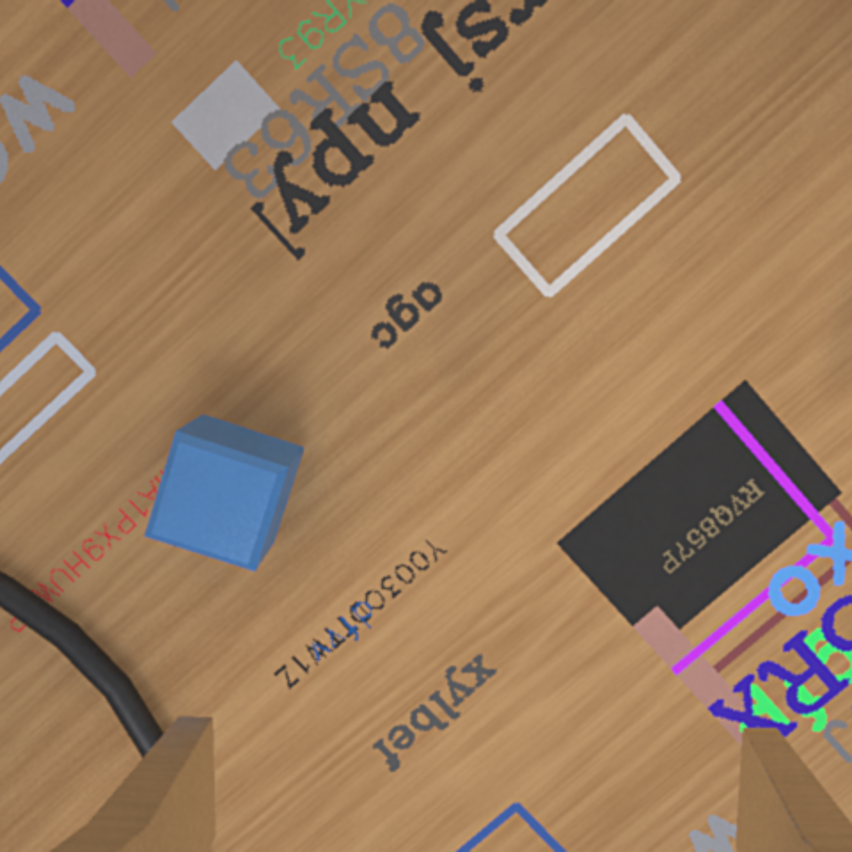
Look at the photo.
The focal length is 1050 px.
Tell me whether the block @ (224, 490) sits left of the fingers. yep
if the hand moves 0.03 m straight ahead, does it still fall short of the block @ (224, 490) yep
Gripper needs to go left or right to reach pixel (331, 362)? left
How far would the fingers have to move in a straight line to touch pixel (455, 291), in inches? 4.1 in
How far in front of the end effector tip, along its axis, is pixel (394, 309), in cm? 8.6 cm
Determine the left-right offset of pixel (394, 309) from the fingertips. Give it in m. left: 0.017 m
